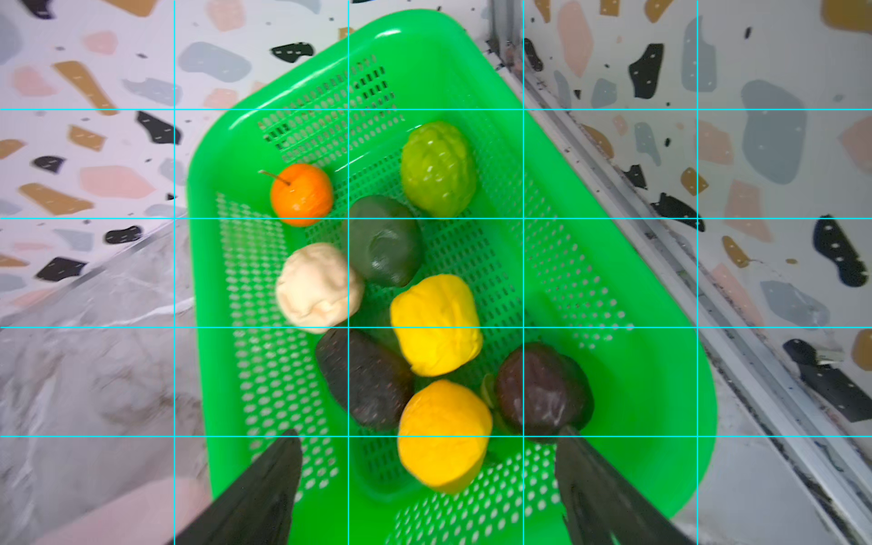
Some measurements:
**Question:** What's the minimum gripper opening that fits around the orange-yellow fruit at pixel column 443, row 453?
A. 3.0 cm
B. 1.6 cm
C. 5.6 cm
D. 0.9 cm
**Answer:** C

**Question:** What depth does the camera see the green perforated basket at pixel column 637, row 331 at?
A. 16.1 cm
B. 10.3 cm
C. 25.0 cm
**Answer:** A

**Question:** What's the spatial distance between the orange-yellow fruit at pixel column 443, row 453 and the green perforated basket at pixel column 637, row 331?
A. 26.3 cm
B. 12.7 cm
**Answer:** B

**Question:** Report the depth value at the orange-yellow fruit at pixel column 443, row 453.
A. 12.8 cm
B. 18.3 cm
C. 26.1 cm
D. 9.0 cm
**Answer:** B

